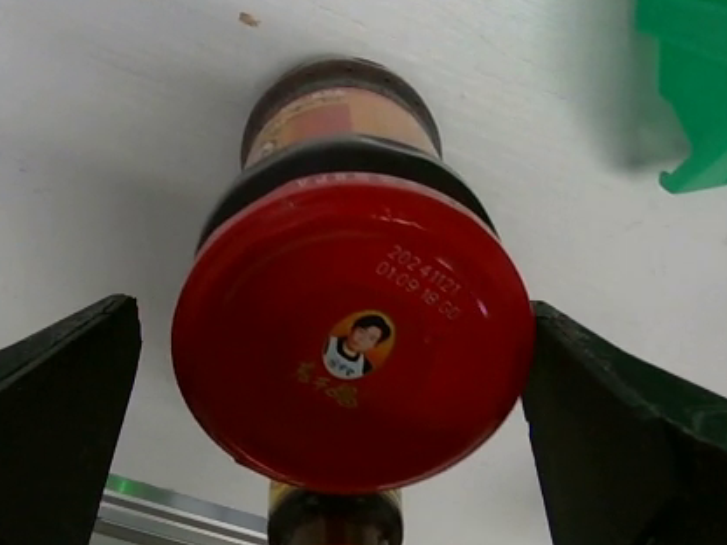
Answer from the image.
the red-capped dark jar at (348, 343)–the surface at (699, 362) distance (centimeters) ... 22.4
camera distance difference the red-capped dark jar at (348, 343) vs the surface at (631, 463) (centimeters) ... 3.4
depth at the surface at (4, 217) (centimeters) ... 24.7
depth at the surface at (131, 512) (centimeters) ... 32.4
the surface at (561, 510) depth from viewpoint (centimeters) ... 11.9
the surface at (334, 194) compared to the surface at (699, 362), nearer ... surface at (334, 194)
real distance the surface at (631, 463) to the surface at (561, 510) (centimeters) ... 3.5
